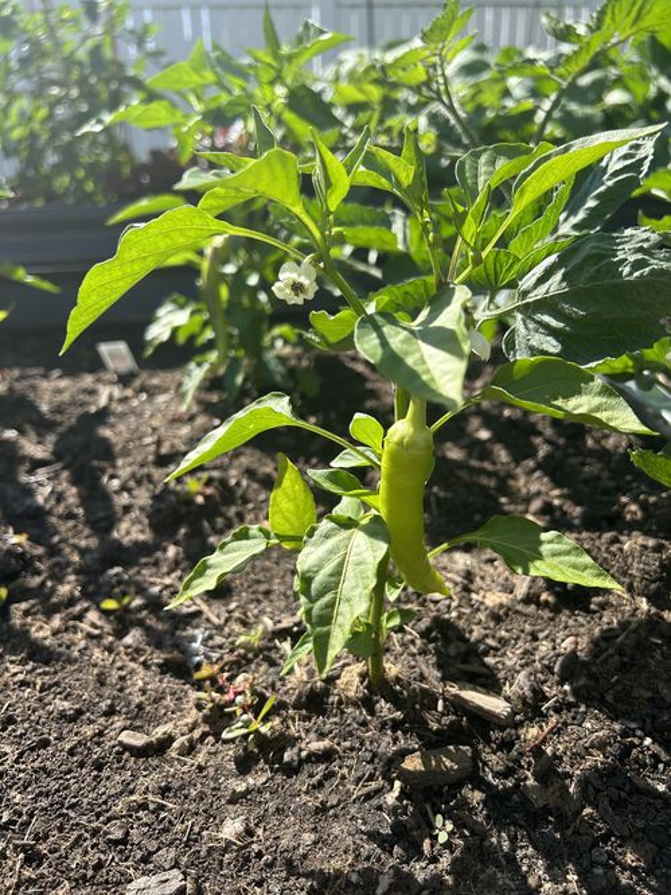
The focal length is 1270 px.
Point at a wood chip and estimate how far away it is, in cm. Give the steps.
Position in the image: (437, 766)
Endpoints: (397, 773), (472, 759)
Span in the image = sqrt((472 - 397)**2 + (773 - 759)**2) = 76 px
Actual span ~ 4.1 cm
Depth = focal length * actual span / span in the image = 1270 * 4.1 / 76 = 68.5 cm
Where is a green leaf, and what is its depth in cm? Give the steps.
Position in the image: (147, 259)
Endpoints: (61, 350), (214, 218)
Span in the image = sqrt((214 - 61)**2 + (350 - 218)**2) = 202 px
Actual span ~ 9.4 cm
Depth = focal length * actual span / span in the image = 1270 * 9.4 / 202 = 59.1 cm
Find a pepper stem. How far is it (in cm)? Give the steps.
Position in the image: (378, 630)
Endpoints: (374, 692), (381, 563)
Span in the image = sqrt((381 - 374)**2 + (692 - 563)**2) = 129 px
Actual span ~ 7.3 cm
Depth = focal length * actual span / span in the image = 1270 * 7.3 / 129 = 71.9 cm
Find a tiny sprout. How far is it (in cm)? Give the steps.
Position in the image: (249, 719)
Endpoints: (222, 739), (273, 695)
Span in the image = sqrt((273 - 222)**2 + (739 - 695)**2) = 67 px
Actual span ~ 3.8 cm
Depth = focal length * actual span / span in the image = 1270 * 3.8 / 67 = 72.0 cm
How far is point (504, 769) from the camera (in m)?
0.677
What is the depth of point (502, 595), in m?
0.791
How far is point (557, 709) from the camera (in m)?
0.705
